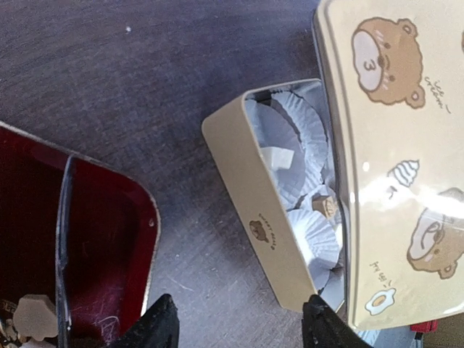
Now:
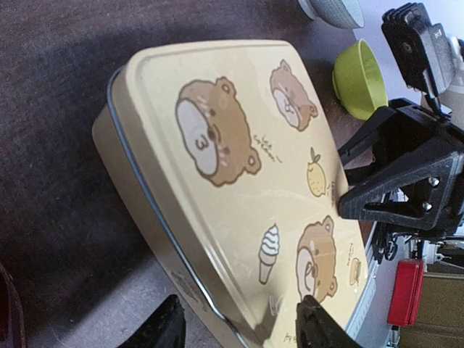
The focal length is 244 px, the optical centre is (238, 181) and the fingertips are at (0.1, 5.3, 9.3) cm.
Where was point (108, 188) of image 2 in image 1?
[211, 166]
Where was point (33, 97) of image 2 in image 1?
[164, 102]
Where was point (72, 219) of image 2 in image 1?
[188, 182]
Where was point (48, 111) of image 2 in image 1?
[175, 113]
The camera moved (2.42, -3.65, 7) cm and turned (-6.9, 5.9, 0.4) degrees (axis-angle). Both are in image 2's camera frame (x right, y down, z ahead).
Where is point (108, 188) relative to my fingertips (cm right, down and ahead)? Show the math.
Same point in image 1: (211, 166)
Lens distortion: too large to triangulate
Estimated depth: about 10.7 cm
Right of the camera: about -6.3 cm
Down from the camera: about 0.4 cm
Offset = (right, down, depth) - fingertips = (-6.3, 0.4, 10.7) - (0.1, 5.3, 9.3) = (-6.4, -4.9, 1.4) cm
Between the fingers? no
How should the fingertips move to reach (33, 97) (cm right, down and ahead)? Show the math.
Same point in image 1: (164, 102)
Lens distortion: too large to triangulate
Estimated depth: about 8.1 cm
Right of the camera: about -9.4 cm
Down from the camera: about -3.9 cm
Offset = (right, down, depth) - fingertips = (-9.4, -3.9, 8.1) - (0.1, 5.3, 9.3) = (-9.5, -9.2, -1.2) cm
Between the fingers? no
